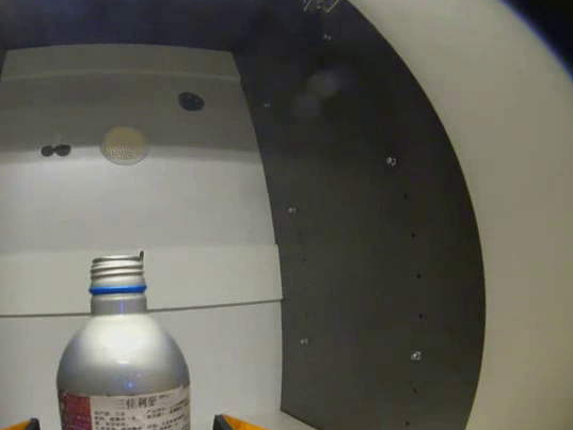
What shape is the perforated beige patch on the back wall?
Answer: It is roughly round, like a slightly flattened oval.
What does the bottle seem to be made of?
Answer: Metal, probably aluminium
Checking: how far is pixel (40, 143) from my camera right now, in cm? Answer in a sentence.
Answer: In camera coordinates, pixel (40, 143) has a depth of 32.2 cm.
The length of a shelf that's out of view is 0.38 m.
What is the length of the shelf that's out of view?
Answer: The shelf is 0.38 m long.
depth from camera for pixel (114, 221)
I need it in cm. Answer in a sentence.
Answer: The depth of pixel (114, 221) is 33.9 cm.
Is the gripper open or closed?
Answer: The gripper looks open, with its two orange tips apart at the bottom edge of the photo.
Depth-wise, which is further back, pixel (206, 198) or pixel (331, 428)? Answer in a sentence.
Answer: When pixel (206, 198) and pixel (331, 428) are compared by camera distance, the farther is pixel (206, 198).
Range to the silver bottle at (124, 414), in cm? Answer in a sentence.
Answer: The z-distance from the camera to the silver bottle at (124, 414) is 9.6 cm.
